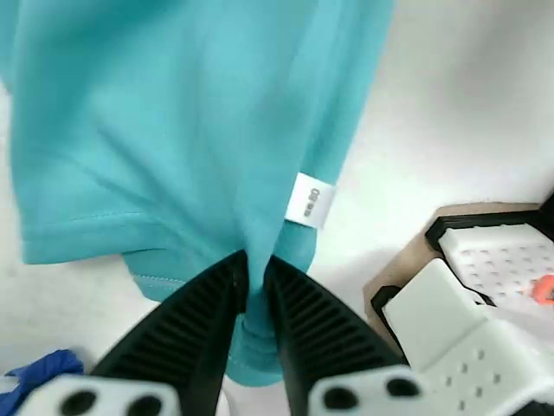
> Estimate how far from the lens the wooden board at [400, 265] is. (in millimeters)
about 233 mm
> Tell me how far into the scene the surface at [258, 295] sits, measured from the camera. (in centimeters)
about 13.3 cm
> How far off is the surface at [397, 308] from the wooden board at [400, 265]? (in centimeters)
about 2.6 cm
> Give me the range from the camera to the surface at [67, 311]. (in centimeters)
about 22.5 cm
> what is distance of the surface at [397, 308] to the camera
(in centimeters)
about 21.9 cm
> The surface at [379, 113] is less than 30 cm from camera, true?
yes
